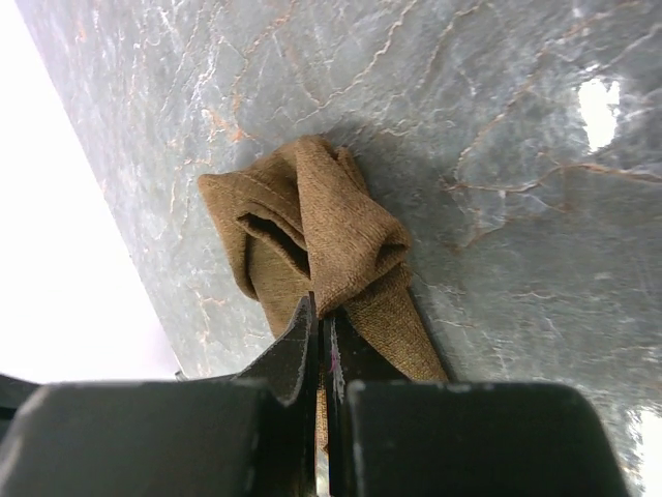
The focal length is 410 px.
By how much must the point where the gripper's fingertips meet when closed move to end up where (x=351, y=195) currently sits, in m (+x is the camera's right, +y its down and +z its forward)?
(0.009, -0.038, -0.016)

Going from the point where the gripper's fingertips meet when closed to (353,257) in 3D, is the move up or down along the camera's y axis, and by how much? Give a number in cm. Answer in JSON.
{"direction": "up", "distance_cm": 1.8}

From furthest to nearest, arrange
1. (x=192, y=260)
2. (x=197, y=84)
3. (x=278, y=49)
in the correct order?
(x=192, y=260), (x=197, y=84), (x=278, y=49)

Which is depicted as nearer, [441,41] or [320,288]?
[441,41]

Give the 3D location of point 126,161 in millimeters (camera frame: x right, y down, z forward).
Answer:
(-204, -89, 406)

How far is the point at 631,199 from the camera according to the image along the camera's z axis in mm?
88

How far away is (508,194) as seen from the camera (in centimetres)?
10.9

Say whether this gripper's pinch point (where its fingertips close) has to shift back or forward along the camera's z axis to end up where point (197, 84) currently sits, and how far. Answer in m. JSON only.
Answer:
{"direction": "forward", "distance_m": 0.074}

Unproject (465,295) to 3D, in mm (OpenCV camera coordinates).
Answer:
(46, 15, 134)

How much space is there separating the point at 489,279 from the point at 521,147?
4.2 cm

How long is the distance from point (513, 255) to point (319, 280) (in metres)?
0.06

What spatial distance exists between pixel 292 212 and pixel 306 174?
23 millimetres

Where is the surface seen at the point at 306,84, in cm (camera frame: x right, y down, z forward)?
(-0.9, -6.3, 15.4)

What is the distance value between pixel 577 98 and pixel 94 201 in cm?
69.6

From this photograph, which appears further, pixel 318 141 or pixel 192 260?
pixel 192 260

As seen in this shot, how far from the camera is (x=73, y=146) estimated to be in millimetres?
617

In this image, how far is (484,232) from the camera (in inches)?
4.71

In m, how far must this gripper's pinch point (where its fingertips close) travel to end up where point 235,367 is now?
0.28

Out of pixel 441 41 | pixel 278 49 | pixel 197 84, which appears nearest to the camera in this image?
pixel 441 41

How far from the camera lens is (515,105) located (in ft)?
0.32

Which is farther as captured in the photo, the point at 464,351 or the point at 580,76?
the point at 464,351

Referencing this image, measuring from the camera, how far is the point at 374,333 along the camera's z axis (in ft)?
0.50

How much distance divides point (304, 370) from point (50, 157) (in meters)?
0.69

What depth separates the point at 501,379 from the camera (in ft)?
0.45

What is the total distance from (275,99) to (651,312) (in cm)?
14.9

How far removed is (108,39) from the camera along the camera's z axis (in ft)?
1.01

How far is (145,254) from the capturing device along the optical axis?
0.52 metres
